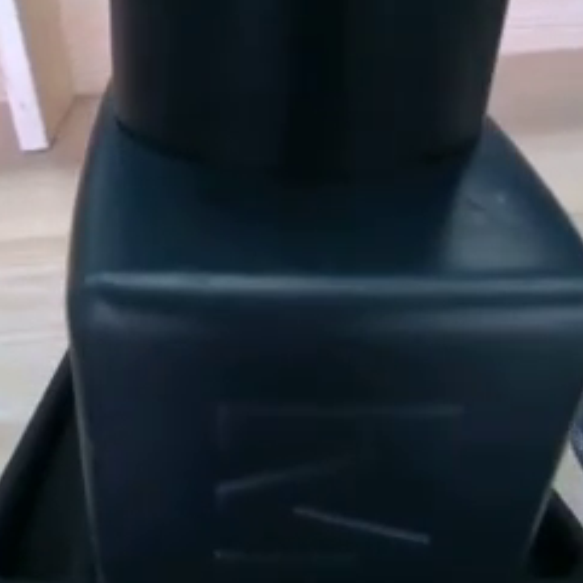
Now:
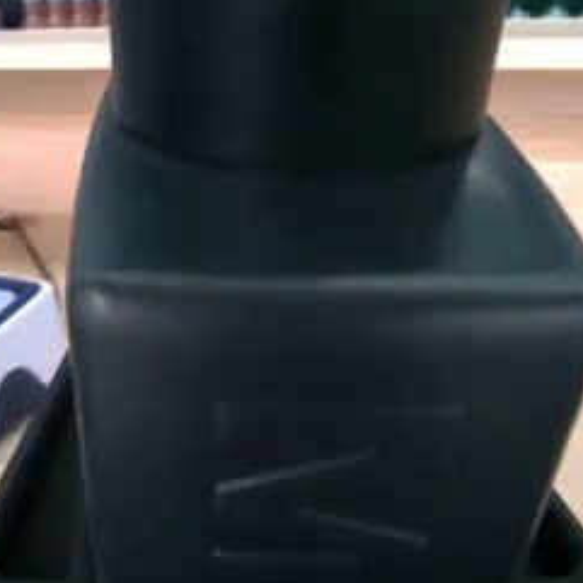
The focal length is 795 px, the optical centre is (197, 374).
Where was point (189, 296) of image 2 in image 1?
on the gripper
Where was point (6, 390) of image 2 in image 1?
out of view
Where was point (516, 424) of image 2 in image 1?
on the gripper
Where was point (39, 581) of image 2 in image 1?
on the gripper
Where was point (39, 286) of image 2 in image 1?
out of view
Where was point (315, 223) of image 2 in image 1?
on the gripper
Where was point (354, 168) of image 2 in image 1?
on the gripper
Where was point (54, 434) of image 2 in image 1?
on the gripper
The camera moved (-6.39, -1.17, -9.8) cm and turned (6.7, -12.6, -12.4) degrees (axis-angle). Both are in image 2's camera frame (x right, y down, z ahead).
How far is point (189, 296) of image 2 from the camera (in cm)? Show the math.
Match in image 1: it moves with the camera, so can't triangulate
Depth by eye ≈ 5.1 cm
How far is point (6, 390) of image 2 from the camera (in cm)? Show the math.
Match in image 1: out of view, so can't triangulate
Depth by eye ≈ 43.5 cm
